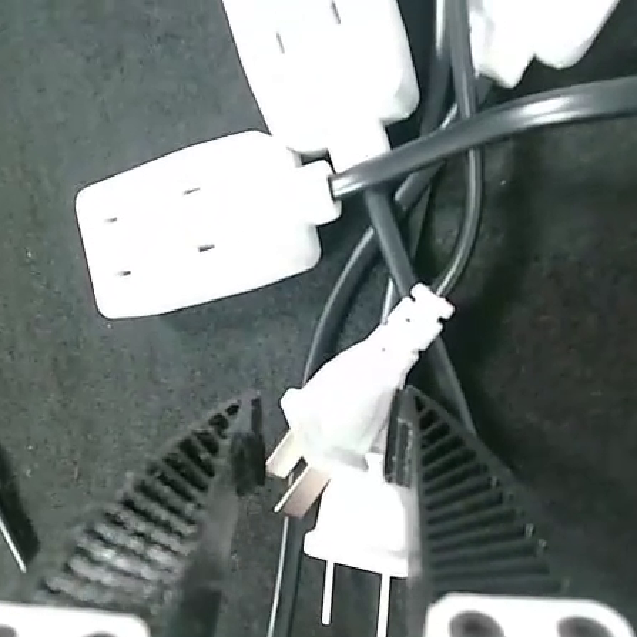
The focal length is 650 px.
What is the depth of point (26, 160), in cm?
16.8
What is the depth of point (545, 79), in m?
0.121
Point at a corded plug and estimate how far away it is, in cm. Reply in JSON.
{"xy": [337, 416], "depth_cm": 12.1}
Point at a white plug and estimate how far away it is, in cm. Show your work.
Position in the image: (213, 221)
Endpoints: (190, 147), (229, 293)
Size in pixels = √((229 - 190)² + (293 - 147)²) = 151 px
Physical size ≈ 3.0 cm
Depth = focal length · physical size / size in pixels = 650 · 3.0 / 151 = 12.9 cm
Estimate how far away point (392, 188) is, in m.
0.126
